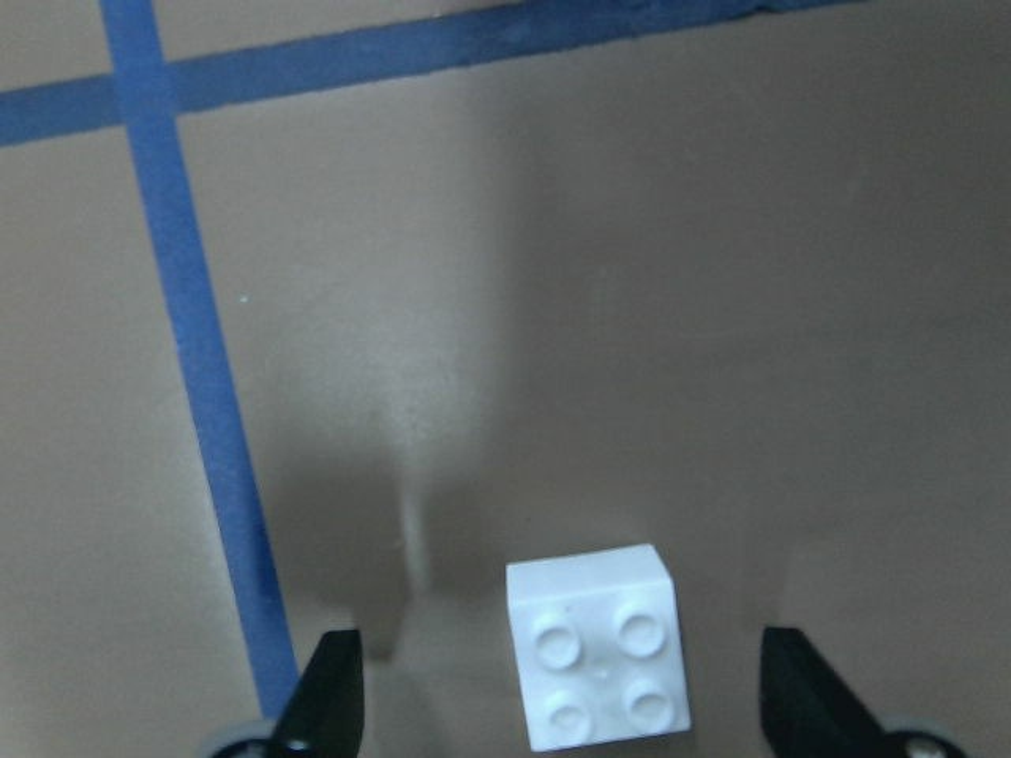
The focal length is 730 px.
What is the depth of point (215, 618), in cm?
16.2
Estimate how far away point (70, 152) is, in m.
0.15
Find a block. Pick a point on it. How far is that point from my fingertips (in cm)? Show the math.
Where the fingertips would meet: pixel (566, 643), depth ≈ 16.0 cm
Block: pixel (601, 668), depth ≈ 14.6 cm
Ahead = object depth − fingertip depth = 14.6 − 16.0 = -1.4 cm
Right of the fingertips ≈ 0.6 cm
Down from the fingertips ≈ 0.0 cm
Total distance = √(ahead² + right² + down²) = √((-1.4)² + 0.6² + 0.0²) = 1.5 cm
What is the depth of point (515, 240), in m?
0.15
